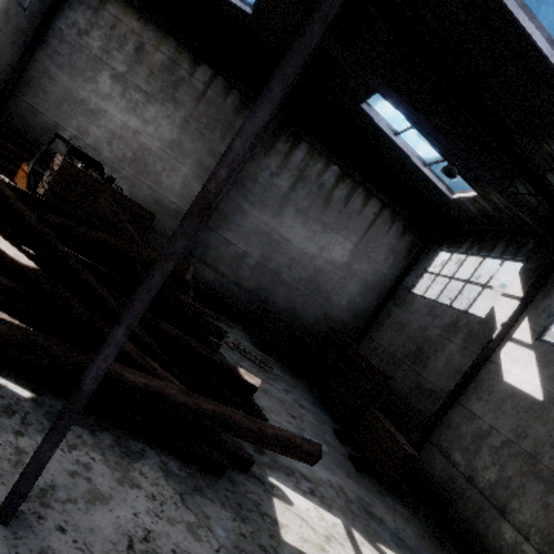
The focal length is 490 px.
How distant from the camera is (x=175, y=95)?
62.0 feet

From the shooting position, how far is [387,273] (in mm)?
20644

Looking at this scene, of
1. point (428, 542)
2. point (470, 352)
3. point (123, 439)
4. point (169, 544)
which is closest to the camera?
point (169, 544)

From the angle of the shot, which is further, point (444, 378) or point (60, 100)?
point (60, 100)

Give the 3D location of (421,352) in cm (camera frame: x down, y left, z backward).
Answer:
(252, -475, -1586)

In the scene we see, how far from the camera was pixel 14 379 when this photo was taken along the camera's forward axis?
557 cm

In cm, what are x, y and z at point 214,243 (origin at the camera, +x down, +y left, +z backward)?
(-122, 245, -1959)

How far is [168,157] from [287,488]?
1464 centimetres

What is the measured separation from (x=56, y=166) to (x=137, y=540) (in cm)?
934

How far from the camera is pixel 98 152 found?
18.7 meters

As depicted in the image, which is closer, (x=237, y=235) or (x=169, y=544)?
(x=169, y=544)

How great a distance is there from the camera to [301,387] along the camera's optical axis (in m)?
15.4

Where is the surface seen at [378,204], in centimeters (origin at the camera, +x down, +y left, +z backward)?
(-279, -409, -2028)

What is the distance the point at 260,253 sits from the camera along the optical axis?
19869 millimetres

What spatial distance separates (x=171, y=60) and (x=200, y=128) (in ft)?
7.85

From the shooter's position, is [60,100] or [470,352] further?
[60,100]

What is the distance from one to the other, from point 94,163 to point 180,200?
5.83m

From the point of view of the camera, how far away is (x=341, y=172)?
786 inches

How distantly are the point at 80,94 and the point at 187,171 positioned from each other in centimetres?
439

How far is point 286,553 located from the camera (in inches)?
216

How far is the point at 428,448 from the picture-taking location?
12485mm

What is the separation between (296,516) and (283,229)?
14.3 m

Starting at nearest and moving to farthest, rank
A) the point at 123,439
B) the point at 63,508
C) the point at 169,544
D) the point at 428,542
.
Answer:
1. the point at 63,508
2. the point at 169,544
3. the point at 123,439
4. the point at 428,542
